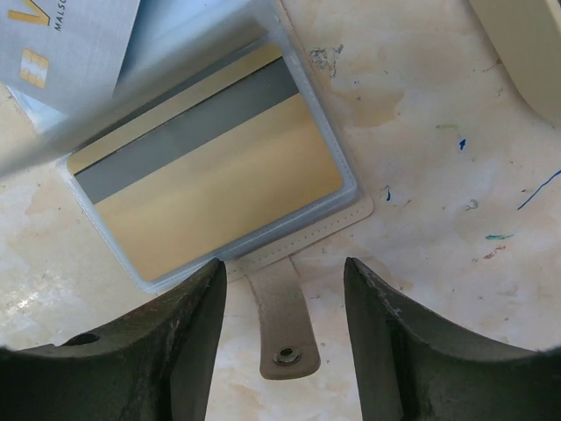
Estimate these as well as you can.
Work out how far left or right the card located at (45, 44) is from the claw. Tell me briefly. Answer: Something like 7.9 centimeters to the left.
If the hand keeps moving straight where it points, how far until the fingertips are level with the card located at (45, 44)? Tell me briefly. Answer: 4.2 centimeters more.
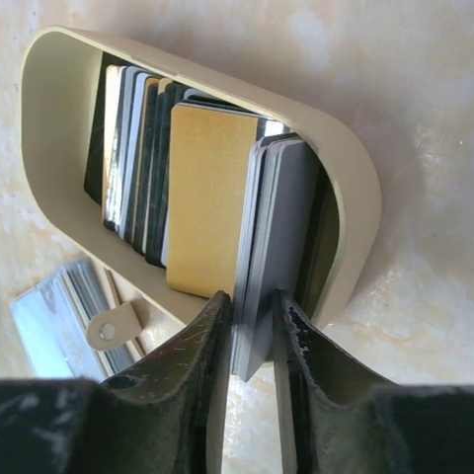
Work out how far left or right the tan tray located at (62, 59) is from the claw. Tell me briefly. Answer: Something like 10.0 centimeters to the left.
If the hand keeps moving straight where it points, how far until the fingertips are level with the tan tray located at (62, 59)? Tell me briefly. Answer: 13.1 centimeters more.
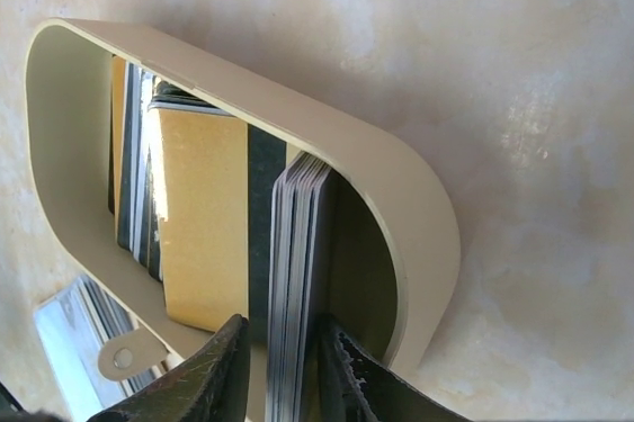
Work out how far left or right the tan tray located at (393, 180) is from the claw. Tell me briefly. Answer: Something like 2.9 centimeters to the right.
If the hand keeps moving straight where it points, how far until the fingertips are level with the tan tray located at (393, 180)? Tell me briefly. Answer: 1.5 centimeters more.
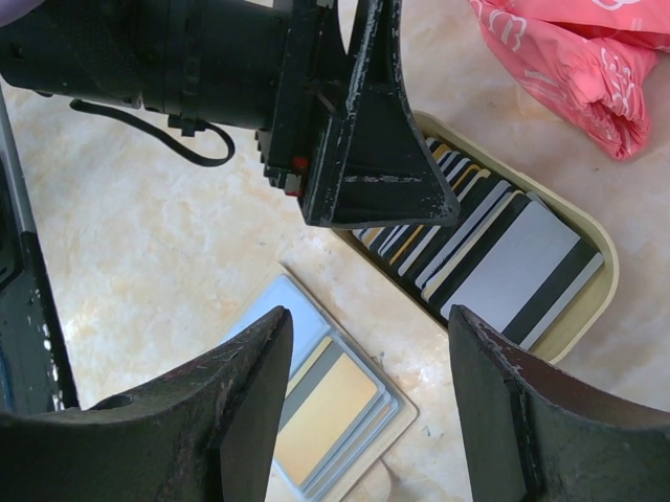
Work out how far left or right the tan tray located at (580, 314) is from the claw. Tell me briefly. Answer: Something like 11.3 centimeters to the right.
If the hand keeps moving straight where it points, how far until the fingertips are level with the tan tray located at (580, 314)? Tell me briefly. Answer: 5.4 centimeters more.
